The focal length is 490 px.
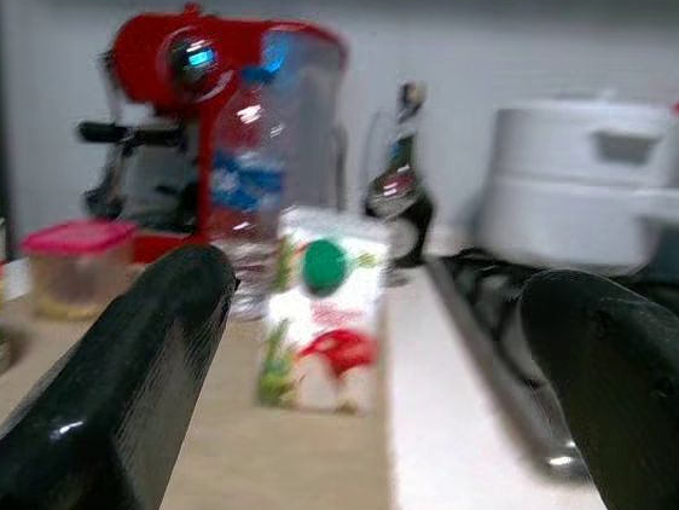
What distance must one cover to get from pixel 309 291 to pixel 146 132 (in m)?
0.379

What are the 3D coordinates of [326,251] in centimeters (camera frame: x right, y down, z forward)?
(-0.8, -0.2, 28.8)

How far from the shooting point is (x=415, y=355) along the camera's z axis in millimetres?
391

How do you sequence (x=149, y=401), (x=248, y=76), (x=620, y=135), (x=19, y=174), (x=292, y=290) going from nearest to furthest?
(x=149, y=401)
(x=292, y=290)
(x=248, y=76)
(x=620, y=135)
(x=19, y=174)

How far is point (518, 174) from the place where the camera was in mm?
519

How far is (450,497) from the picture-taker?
0.234 m

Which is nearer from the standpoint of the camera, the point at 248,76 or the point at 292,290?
the point at 292,290

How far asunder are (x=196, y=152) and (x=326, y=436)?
1.449ft

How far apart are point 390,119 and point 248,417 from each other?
536mm

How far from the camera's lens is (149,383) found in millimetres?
63

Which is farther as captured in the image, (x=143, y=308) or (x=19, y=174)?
(x=19, y=174)

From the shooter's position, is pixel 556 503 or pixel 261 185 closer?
pixel 556 503

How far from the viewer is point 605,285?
0.082 m

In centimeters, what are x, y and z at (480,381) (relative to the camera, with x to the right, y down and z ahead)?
(10.1, 9.1, 35.4)

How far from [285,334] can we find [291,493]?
87mm

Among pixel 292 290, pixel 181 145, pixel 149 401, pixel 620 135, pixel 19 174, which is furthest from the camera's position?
pixel 19 174

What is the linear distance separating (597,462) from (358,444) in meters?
0.200

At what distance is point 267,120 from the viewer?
38.8 cm

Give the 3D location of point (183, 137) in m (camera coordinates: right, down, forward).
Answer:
(-0.193, -0.145, 0.590)

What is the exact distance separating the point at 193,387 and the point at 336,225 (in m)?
0.217

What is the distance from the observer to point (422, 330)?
44.6 cm

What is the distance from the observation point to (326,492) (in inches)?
8.96

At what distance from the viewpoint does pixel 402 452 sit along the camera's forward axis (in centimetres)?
26.3
